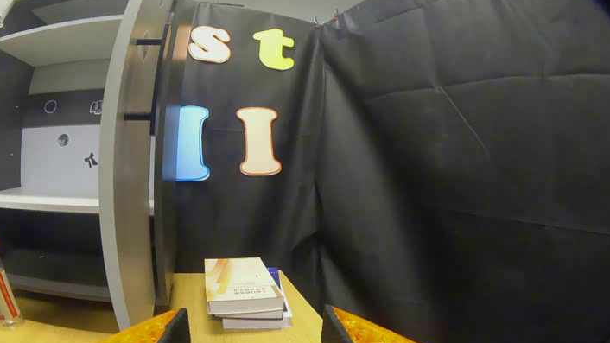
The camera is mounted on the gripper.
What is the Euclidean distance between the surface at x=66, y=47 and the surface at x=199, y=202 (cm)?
71.8 centimeters.
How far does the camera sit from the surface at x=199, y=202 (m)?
0.881 meters.
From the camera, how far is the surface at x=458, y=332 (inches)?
21.4 inches.
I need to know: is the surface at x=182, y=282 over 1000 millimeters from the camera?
No.
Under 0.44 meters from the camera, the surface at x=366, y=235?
No.
